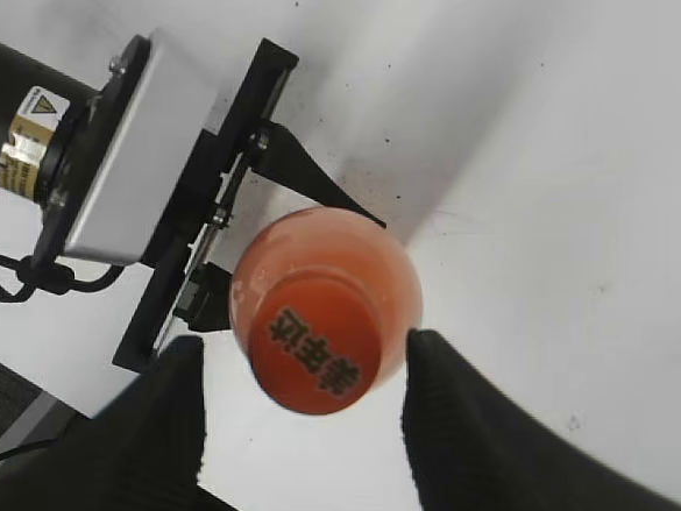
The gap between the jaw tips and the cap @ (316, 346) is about 7 millimeters.
